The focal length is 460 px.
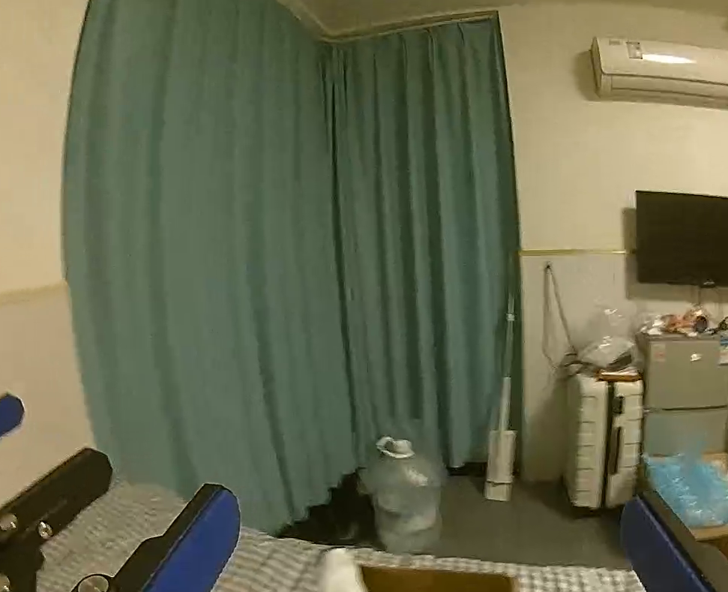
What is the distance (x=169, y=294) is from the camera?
130.9cm

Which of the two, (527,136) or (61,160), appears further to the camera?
(527,136)

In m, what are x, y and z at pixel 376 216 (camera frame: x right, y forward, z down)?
(0.060, 2.379, -0.411)

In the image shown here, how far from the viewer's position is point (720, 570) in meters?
0.054

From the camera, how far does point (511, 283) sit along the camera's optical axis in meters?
2.147

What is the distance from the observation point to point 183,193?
137.7 cm

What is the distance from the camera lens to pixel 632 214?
187.0 cm

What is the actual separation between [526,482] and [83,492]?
2344 mm

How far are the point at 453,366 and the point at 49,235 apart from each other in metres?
1.865

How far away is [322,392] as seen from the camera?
215.1cm

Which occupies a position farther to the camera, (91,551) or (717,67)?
(717,67)

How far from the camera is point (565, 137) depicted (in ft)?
6.501

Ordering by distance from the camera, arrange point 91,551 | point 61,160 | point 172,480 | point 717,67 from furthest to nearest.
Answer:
point 717,67
point 172,480
point 61,160
point 91,551

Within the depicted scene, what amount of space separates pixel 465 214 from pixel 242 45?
131.5 centimetres

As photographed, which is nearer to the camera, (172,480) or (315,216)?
(172,480)

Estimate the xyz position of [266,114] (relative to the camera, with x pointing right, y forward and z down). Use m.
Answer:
(-0.422, 1.812, -0.761)

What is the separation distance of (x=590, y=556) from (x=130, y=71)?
2275 millimetres

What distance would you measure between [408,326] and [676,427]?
1.378 metres

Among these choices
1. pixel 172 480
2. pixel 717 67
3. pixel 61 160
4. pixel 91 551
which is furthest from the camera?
pixel 717 67

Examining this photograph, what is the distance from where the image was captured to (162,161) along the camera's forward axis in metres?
1.279

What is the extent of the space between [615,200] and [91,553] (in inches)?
89.71

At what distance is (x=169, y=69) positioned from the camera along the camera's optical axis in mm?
1272

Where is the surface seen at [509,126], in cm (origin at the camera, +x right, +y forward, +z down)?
(67.8, 208.5, -84.7)
